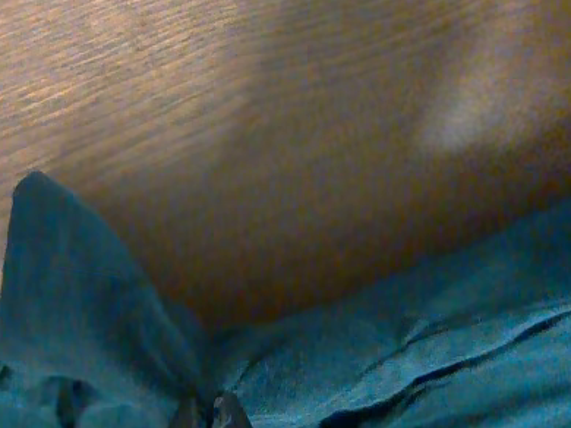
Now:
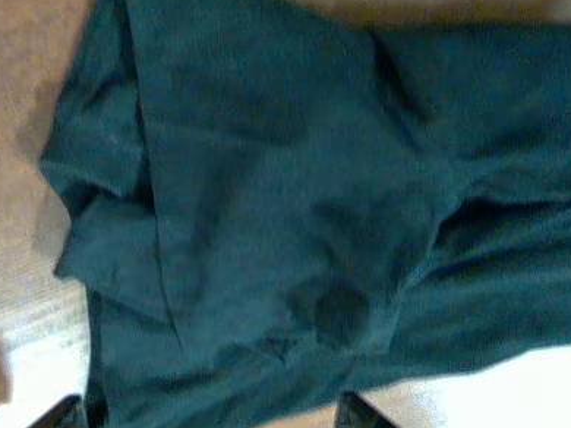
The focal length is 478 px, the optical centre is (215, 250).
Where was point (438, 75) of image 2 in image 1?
[284, 320]
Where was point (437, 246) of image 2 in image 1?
out of view
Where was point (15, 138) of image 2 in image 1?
out of view
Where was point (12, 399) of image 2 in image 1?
out of view
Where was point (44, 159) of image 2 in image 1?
out of view
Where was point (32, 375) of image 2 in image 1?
out of view
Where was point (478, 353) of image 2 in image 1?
out of view
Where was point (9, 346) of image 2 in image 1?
out of view
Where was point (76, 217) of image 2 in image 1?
out of view
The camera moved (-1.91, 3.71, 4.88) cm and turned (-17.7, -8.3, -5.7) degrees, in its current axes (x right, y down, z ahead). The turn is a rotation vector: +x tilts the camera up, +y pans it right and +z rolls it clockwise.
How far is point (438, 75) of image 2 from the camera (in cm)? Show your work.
Same point in image 1: (284, 320)
Lens distortion: small
Corrected for the turn = (284, 320) rotated by (17.7, 8.3, 5.7) degrees = (357, 181)
Parallax in y = 181 − 75 = 106 px
Pixels from centre = 181 − 250 = -69 px
Depth = (focal length × move down − pixels from centre × move ahead) ÷ parallax = (478 × 3.71 − (-69) × 4.88) ÷ 106 = (1773.38 − (-336.72)) ÷ 106 = 2110.1 ÷ 106 = 19.9 cm
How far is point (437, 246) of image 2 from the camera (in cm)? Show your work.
Same point in image 1: out of view, so can't triangulate
Estimated depth ≈ 22.6 cm
